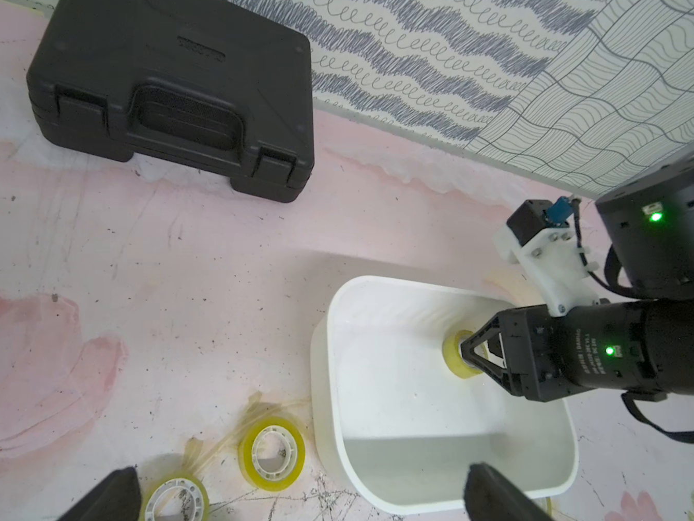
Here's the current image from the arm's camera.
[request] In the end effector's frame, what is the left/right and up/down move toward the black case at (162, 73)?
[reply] 11.9 centimetres left and 10.8 centimetres up
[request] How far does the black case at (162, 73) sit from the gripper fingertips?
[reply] about 32.2 centimetres
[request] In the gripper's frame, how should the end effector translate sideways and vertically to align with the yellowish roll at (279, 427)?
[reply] 1.8 centimetres left and 12.0 centimetres down
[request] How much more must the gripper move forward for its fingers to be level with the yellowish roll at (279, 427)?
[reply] about 13.2 centimetres
